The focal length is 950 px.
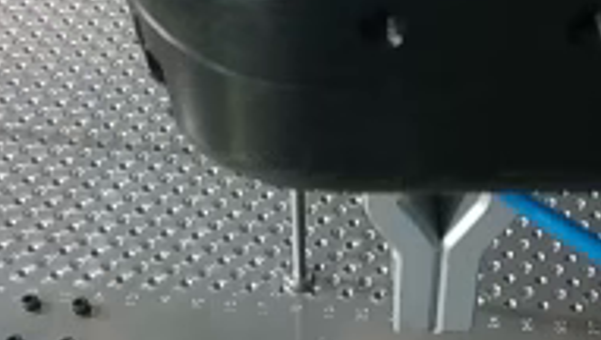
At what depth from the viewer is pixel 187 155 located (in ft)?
2.222

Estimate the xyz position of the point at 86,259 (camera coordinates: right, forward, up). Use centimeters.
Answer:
(-13.4, 60.8, -5.7)

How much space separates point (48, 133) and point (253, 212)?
16.6cm

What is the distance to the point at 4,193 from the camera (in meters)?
0.652

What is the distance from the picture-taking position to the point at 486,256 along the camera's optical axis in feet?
1.983

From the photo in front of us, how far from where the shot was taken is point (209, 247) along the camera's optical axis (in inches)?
24.17

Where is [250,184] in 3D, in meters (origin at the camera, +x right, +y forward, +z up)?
(-0.034, 0.658, -0.010)

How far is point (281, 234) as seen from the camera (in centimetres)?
62.2

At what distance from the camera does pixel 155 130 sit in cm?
69.7

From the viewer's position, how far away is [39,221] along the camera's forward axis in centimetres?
63.3

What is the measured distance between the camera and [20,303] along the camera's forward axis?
0.583 m

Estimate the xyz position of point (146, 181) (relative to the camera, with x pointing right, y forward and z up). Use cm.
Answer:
(-10.4, 65.9, -0.8)

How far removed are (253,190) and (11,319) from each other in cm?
17.6

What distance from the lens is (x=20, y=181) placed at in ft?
2.170

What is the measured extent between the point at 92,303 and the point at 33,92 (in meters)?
0.213
